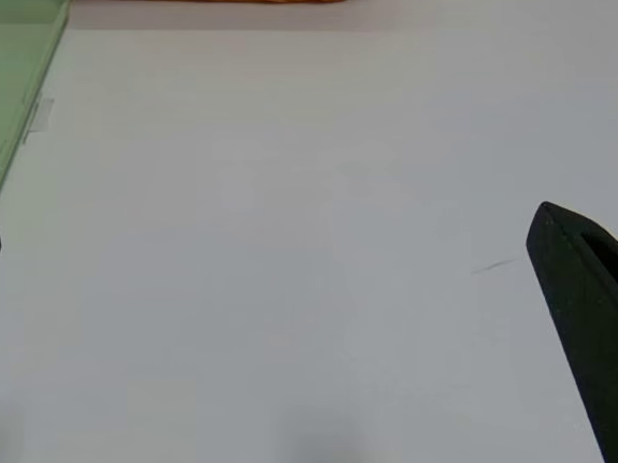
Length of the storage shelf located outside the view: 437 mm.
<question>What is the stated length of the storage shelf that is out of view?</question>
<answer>The stated length of the storage shelf is 437 mm.</answer>
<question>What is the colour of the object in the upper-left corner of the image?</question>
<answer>The object in the upper-left corner is light green.</answer>
<question>How far off is the white table near (x=260, y=112) from whoever took this picture?</question>
<answer>360 millimeters</answer>
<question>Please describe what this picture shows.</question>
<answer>The picture shows a largely empty white surface with part of a light green object at the upper left, a sliver of something orange-brown along the top edge, and a dark gripper finger at the right.</answer>
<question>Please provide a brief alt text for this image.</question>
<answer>A mostly bare white surface viewed from a gripper-mounted camera, with objects only at the edges.</answer>
